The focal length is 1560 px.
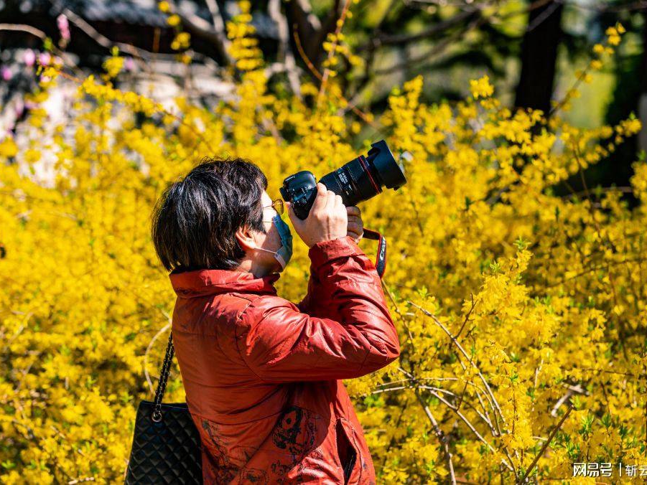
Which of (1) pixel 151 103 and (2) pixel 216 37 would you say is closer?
(1) pixel 151 103

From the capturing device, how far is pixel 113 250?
6.60 m

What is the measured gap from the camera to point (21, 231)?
8490 mm

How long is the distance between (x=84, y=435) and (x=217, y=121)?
3485mm

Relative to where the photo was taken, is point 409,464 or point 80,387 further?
point 80,387

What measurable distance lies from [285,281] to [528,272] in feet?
3.82

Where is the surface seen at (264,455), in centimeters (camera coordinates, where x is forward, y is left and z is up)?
(330, 12, -45)

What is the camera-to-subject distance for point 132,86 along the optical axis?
39.4 ft

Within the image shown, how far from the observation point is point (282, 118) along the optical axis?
9.23m

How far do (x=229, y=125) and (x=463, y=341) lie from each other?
224 inches

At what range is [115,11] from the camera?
18.3 m

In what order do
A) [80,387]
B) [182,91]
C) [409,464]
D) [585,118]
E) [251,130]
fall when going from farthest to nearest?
[585,118]
[182,91]
[251,130]
[80,387]
[409,464]

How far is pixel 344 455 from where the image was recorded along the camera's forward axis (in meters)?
3.41

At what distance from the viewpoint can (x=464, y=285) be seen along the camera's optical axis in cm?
620

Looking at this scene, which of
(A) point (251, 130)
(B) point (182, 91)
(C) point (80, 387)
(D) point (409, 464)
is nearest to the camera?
(D) point (409, 464)

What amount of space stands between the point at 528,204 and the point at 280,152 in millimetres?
1361

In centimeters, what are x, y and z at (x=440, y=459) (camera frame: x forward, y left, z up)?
(522, -39, -73)

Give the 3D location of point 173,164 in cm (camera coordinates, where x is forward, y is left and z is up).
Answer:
(723, 70, 36)

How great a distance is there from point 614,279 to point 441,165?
5.74 ft

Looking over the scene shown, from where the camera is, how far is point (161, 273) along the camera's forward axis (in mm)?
6629

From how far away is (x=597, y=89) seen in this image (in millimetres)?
41108

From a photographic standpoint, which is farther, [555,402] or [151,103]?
[151,103]

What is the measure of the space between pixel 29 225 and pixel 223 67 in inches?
241
